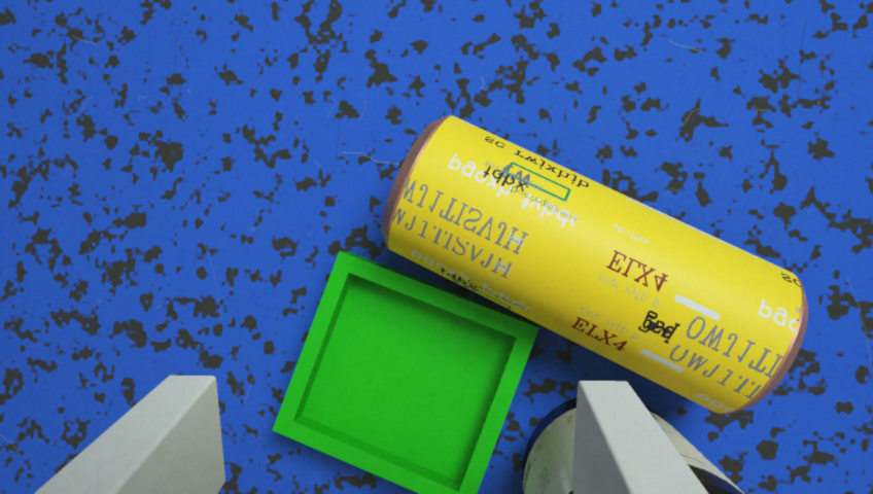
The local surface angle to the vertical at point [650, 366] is 32°.
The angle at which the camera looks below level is 83°.
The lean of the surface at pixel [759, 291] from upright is 61°.
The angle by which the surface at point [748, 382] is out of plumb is 60°.
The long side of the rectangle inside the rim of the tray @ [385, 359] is 68 mm.
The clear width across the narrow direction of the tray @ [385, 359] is 61 mm.
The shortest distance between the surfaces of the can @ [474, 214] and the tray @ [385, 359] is 4 mm.
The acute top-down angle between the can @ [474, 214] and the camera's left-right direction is 26°.
